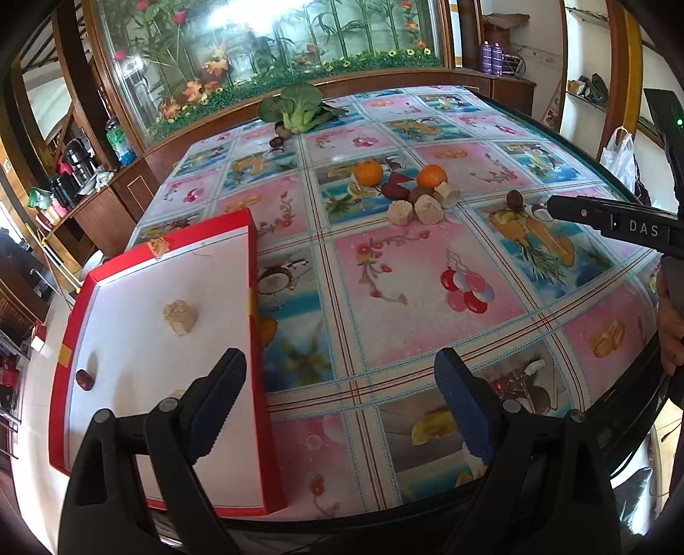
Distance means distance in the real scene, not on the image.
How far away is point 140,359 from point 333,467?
0.18 metres

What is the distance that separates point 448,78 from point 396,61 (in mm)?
299

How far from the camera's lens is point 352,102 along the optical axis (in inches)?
19.71

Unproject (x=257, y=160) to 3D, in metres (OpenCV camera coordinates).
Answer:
(-0.133, -0.199, 0.387)

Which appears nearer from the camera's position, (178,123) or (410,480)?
(410,480)

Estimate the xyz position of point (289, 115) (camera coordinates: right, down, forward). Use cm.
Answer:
(-9.1, -30.4, 40.7)

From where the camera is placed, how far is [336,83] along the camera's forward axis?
101.0 centimetres

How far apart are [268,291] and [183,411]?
148 mm

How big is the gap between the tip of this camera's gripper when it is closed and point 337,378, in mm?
34

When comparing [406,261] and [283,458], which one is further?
[406,261]

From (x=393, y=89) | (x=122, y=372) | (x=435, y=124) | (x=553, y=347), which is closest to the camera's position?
(x=553, y=347)

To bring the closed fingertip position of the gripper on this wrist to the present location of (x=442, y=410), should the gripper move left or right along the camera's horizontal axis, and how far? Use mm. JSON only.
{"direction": "right", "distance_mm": 58}

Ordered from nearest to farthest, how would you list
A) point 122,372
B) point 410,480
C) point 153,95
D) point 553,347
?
point 410,480
point 553,347
point 122,372
point 153,95

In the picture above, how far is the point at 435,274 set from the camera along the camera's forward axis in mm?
189

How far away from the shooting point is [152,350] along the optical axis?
0.18 meters

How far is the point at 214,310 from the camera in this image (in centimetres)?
19.8

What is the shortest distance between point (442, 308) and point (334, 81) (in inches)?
50.56

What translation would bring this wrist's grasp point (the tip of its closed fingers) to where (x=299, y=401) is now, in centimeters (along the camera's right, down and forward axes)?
(-2.4, 3.9, 1.7)

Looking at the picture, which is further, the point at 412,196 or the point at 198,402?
the point at 412,196

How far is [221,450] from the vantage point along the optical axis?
0.13 m

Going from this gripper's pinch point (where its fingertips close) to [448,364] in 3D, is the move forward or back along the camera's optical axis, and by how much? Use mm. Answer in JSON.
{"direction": "back", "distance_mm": 39}

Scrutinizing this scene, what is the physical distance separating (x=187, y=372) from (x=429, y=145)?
1.285 feet

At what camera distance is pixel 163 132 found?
0.98 m

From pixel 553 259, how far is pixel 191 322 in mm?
312

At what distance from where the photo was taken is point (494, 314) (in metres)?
0.16

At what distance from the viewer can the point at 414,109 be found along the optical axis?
0.45 metres

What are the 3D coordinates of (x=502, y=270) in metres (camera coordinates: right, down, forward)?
(0.130, -0.009, 0.179)
